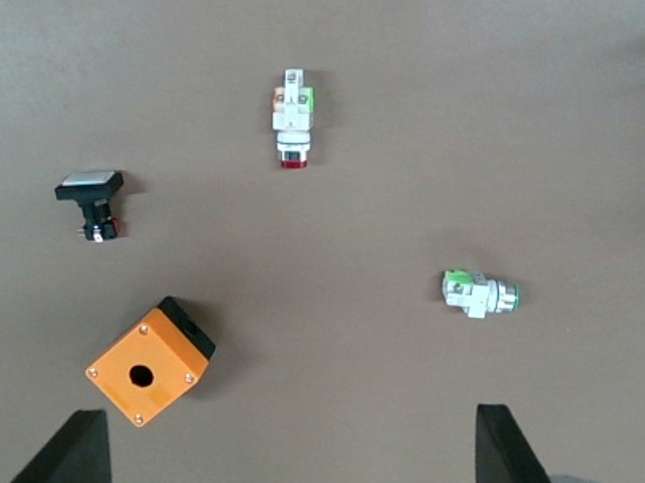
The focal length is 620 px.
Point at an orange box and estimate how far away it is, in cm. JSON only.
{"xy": [154, 365], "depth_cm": 54.0}
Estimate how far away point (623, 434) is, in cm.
59.1
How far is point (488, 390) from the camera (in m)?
0.591
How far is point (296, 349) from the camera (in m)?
0.595
